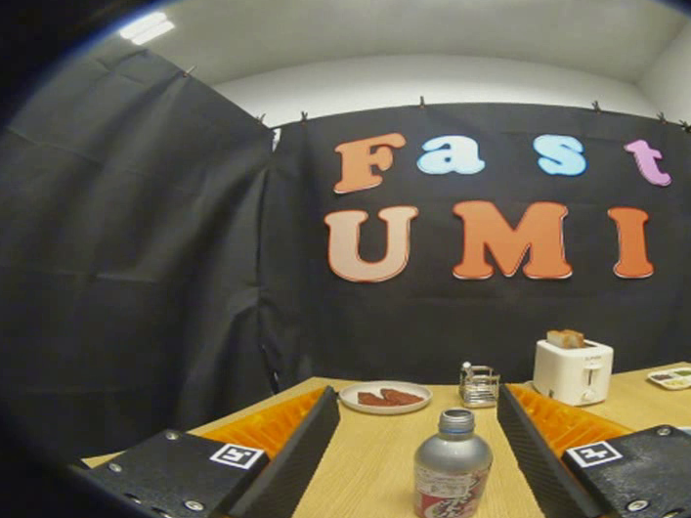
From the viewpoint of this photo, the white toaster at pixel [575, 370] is 46.2 cm away.
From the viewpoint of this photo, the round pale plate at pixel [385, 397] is 67.9 cm away.
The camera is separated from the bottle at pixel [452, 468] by 20.7 cm.
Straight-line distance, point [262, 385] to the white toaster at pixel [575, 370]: 96.7 cm.
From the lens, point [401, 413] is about 58.2 cm away.
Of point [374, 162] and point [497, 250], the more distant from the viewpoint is point [374, 162].
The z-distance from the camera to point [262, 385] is 102.4 cm.
